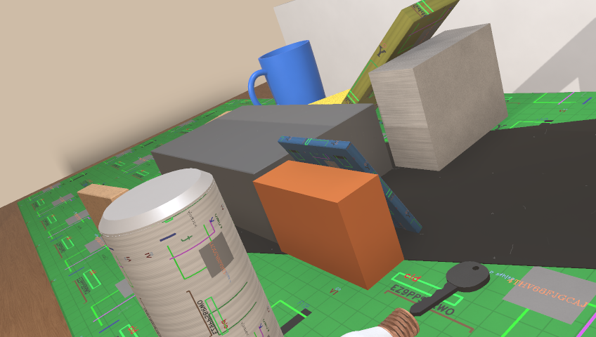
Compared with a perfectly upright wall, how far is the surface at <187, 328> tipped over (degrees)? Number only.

0

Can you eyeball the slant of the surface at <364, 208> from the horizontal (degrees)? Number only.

90

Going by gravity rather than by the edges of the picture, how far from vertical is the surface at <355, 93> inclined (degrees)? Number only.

0

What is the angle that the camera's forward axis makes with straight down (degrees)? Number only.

70

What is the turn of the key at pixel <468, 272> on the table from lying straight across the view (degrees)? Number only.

25

